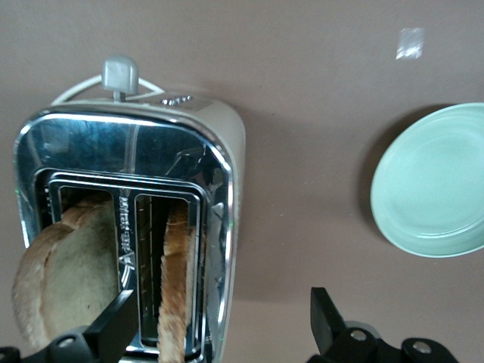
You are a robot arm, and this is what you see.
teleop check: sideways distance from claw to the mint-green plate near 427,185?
Right by 9.6 inches.
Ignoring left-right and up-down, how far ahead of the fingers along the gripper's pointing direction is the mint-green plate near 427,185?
8.3 inches.
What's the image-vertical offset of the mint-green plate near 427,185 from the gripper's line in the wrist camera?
Up by 1.7 inches.
